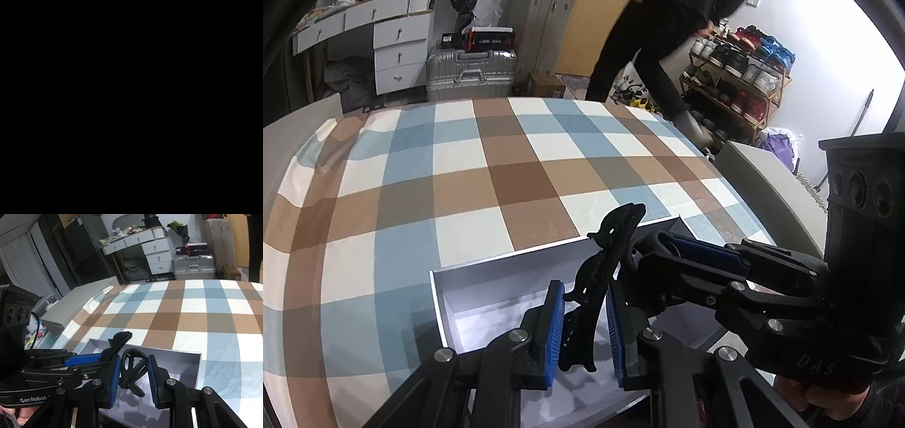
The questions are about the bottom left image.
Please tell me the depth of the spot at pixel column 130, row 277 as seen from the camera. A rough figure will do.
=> 183 cm.
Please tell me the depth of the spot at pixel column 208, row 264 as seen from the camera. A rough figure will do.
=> 97 cm.
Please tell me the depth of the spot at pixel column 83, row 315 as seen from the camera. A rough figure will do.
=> 43 cm.
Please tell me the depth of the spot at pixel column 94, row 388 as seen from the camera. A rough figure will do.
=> 7 cm.
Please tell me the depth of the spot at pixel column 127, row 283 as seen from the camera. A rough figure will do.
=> 197 cm.
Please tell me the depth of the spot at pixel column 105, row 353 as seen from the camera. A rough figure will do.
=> 14 cm.
